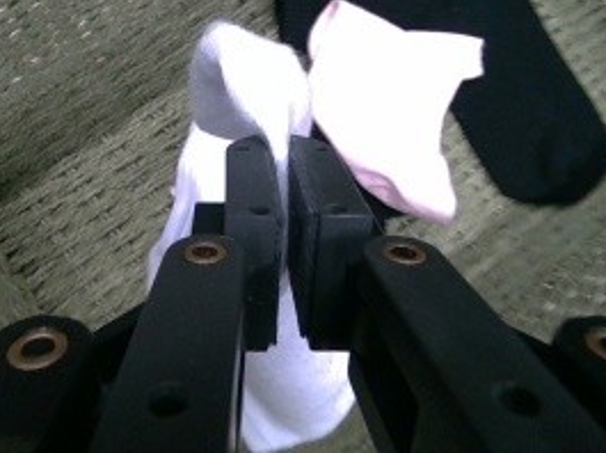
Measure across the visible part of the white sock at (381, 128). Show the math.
Real span ≈ 9.0 cm
Edge pixels: (370, 191), (399, 31)
Apparent span = √((399 − 370)² + (191 − 31)²) = 163 px
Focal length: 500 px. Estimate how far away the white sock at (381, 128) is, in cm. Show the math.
Distance = focal length × real span / apparent span = 500 × 9.0 / 163 = 27.6 cm
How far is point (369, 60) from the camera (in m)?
0.27
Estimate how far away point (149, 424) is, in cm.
4.8
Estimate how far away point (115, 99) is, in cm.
26.8
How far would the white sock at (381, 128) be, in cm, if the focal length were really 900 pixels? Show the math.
Distance = focal length × real span / apparent span = 900 × 9.0 / 163 = 49.7 cm
